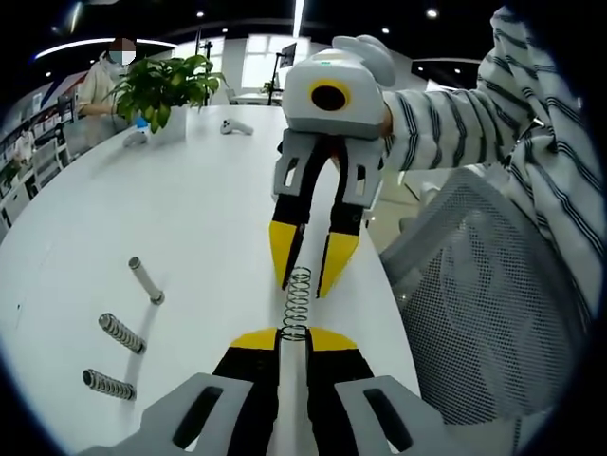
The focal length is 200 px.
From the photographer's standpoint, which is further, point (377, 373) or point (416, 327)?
point (416, 327)

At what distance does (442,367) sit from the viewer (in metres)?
0.144

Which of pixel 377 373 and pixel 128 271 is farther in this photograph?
pixel 128 271

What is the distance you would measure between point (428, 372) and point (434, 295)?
0.310 feet

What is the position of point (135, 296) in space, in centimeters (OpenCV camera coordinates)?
(-17.4, 6.4, 15.4)

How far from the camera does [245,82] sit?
146.42 inches

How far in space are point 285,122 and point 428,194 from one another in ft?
2.620

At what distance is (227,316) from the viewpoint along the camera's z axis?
0.166 m

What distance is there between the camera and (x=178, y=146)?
492 mm

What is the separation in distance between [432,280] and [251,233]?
237 mm

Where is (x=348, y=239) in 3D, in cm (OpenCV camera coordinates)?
(3.4, 0.2, 13.4)

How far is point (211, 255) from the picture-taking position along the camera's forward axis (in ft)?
0.713

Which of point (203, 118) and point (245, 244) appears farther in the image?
point (203, 118)

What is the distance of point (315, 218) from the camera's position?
0.979 ft

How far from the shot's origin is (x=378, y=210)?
1901 mm

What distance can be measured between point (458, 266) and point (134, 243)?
409 millimetres

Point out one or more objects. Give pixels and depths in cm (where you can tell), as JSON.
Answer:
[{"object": "spring", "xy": [296, 298]}, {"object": "mesh chair", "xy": [484, 305]}, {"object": "potted plant", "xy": [167, 89], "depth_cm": 36.6}]

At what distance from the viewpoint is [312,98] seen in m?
0.112
